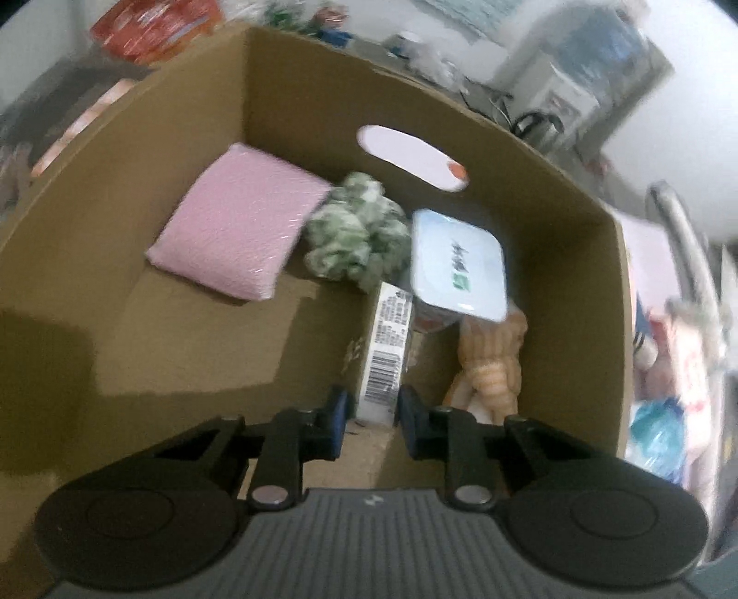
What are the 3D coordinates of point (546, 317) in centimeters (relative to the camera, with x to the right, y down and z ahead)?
(11.9, 0.2, 21.5)

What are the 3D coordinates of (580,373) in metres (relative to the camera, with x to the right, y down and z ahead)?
(0.116, 0.033, 0.166)

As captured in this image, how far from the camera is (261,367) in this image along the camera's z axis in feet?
0.652

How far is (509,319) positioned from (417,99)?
15.3cm

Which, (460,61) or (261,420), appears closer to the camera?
(261,420)

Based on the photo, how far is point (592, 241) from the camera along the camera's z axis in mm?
200

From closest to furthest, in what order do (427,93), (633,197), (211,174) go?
(427,93) < (211,174) < (633,197)

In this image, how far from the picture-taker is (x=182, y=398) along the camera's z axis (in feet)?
0.584

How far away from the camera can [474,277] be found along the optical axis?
196 mm

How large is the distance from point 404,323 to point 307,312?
8.2cm

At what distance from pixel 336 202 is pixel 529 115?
1303mm

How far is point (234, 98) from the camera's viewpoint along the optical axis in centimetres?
19.1

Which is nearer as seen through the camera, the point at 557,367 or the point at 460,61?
the point at 557,367

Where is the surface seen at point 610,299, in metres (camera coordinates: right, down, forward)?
(0.140, -0.010, 0.168)

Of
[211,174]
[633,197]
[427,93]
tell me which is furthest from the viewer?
[633,197]

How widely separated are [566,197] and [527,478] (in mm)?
195

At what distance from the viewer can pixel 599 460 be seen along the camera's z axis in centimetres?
6.3

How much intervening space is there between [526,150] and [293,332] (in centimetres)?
18.7

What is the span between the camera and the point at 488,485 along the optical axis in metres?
0.063

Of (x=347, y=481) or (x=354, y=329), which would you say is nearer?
(x=347, y=481)

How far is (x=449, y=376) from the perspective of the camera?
0.769 ft

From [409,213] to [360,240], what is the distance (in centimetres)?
7.3

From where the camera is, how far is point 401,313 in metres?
0.161
